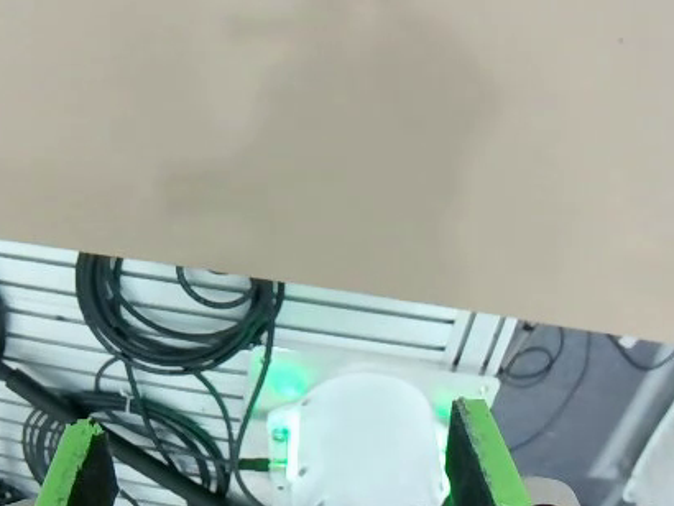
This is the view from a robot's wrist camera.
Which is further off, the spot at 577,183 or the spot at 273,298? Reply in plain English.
Between the spot at 577,183 and the spot at 273,298, the more distant from the lens is the spot at 273,298.

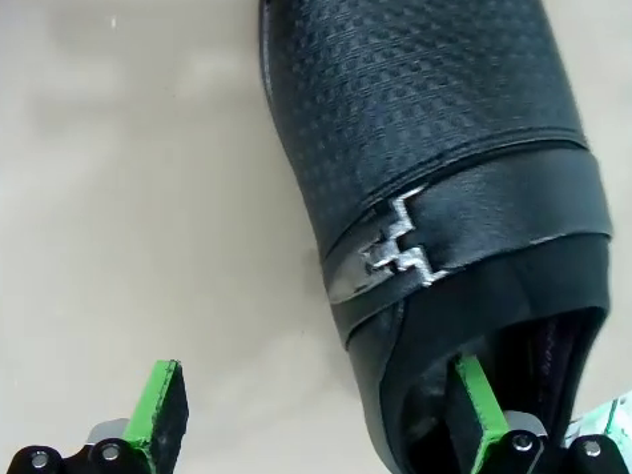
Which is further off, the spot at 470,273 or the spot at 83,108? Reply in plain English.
Between the spot at 470,273 and the spot at 83,108, the more distant from the lens is the spot at 83,108.

